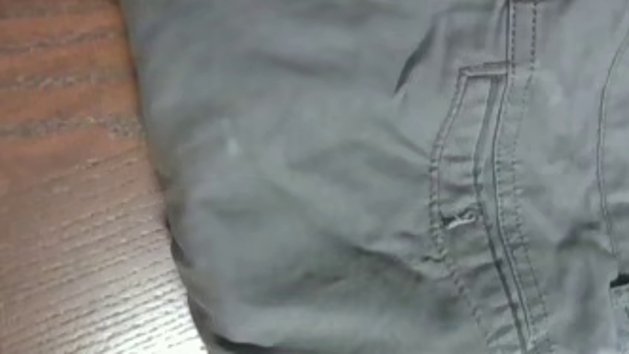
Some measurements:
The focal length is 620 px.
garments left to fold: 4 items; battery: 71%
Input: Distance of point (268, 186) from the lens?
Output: 23.2 centimetres
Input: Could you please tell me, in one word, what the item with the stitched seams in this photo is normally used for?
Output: Wearing
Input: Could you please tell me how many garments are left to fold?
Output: 4 items left
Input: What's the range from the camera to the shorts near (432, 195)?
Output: 24.8 centimetres
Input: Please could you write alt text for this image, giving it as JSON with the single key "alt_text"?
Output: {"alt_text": "Close-up of a grey garment with stitched seams lying on a brown wood-grain surface"}
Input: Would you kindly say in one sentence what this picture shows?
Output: The picture shows a close view of a grey piece of clothing with stitched seams and a fly, resting on a brown wood-grain surface.
